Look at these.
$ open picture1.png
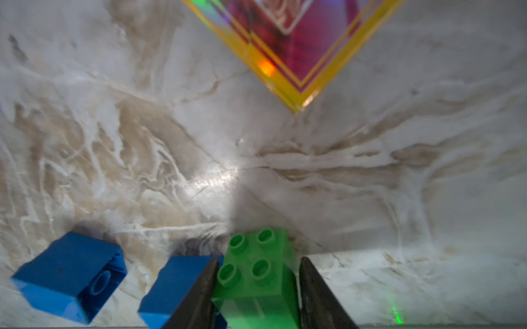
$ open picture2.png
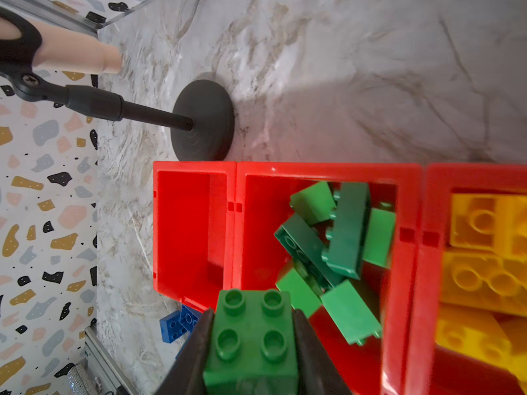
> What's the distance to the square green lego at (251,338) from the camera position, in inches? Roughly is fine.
3
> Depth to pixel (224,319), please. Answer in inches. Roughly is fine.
3
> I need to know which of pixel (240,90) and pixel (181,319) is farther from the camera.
pixel (181,319)
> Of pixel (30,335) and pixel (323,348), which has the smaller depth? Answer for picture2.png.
pixel (323,348)
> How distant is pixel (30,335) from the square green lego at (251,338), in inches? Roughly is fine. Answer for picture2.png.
30
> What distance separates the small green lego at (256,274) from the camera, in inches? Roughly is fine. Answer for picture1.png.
3
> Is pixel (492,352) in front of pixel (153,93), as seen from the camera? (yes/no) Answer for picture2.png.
yes
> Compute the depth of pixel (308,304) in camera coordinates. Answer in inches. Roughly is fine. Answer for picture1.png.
3
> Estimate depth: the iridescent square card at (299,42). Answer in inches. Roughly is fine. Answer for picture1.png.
2
